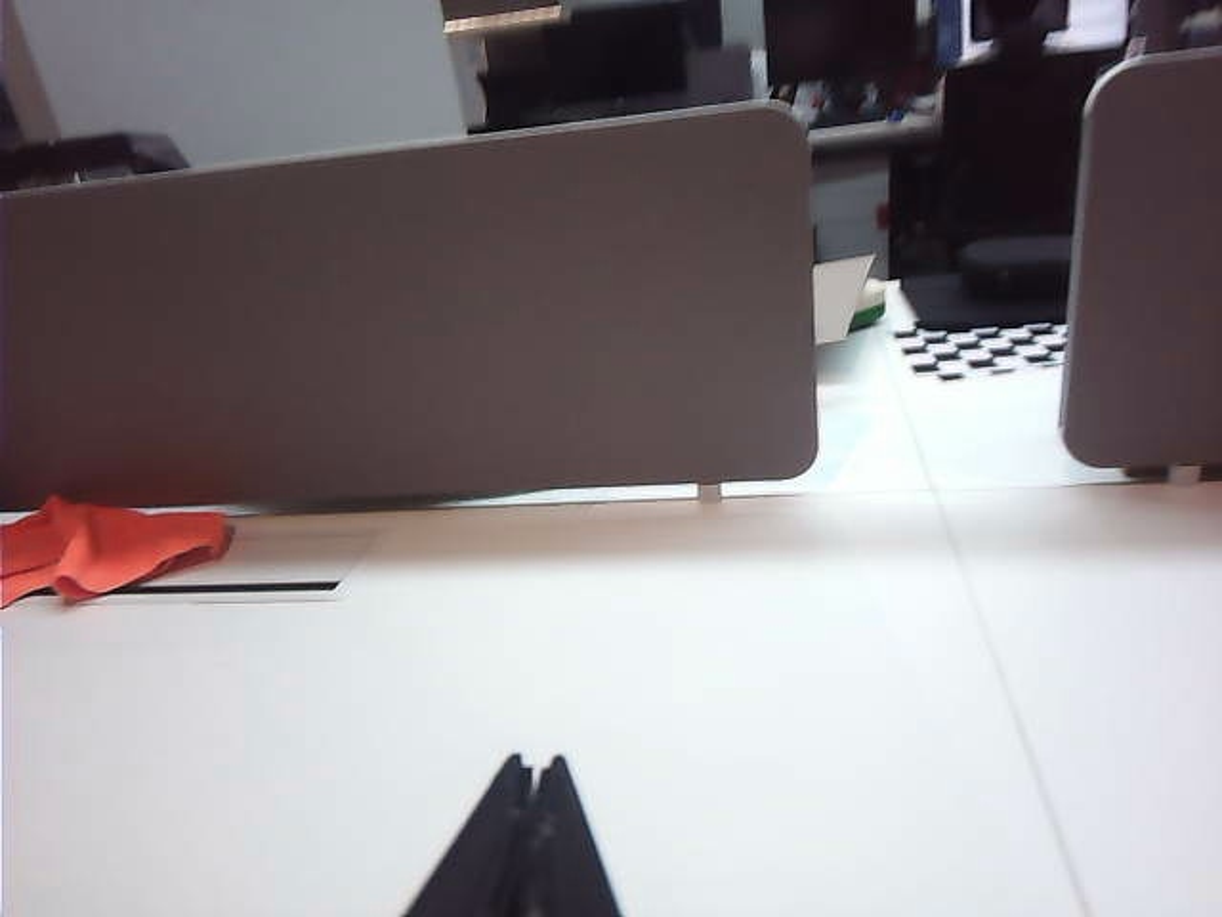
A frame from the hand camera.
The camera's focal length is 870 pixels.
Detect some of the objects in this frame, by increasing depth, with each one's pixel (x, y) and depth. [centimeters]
gray desk divider: [1142, 386], 70.4 cm
gray desk divider: [627, 300], 71.7 cm
red cloth: [77, 551], 80.6 cm
black and white checkerboard: [982, 350], 107.7 cm

